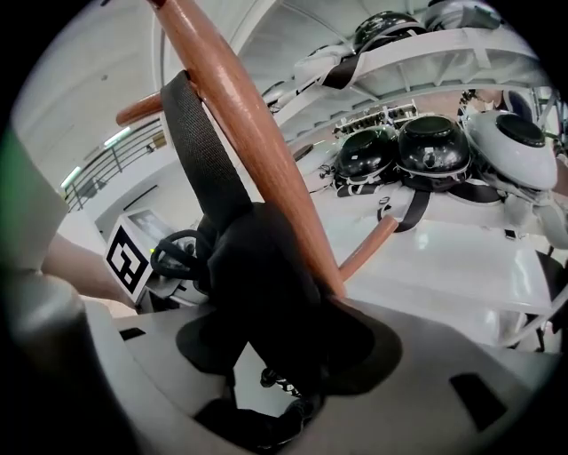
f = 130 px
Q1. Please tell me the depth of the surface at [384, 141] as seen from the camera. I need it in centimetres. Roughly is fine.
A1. Approx. 45 centimetres

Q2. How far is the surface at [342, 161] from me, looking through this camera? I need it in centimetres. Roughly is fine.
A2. Approx. 60 centimetres

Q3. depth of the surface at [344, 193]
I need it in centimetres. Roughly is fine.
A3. Approx. 56 centimetres

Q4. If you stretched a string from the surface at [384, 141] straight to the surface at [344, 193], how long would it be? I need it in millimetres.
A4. Approx. 310 millimetres

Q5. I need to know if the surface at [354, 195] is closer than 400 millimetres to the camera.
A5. No

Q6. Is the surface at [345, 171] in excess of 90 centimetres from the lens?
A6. No

